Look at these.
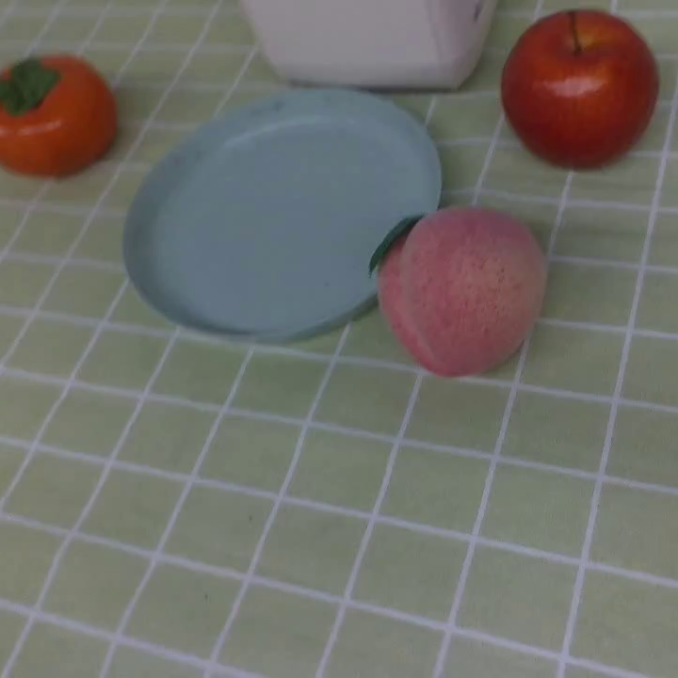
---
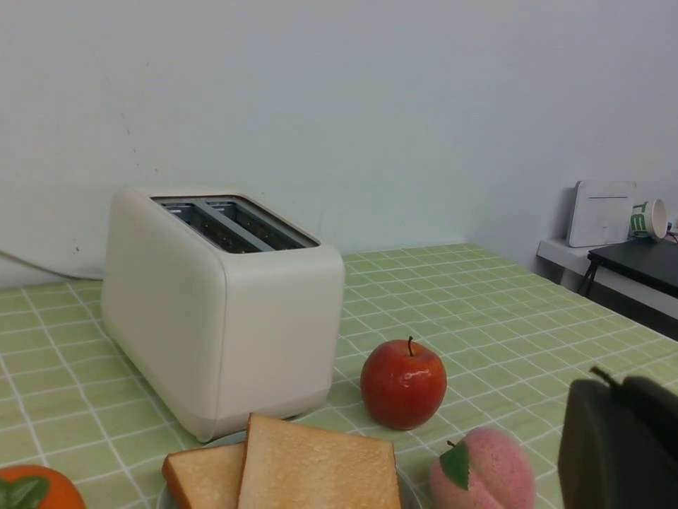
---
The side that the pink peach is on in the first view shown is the right.
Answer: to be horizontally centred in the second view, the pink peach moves left.
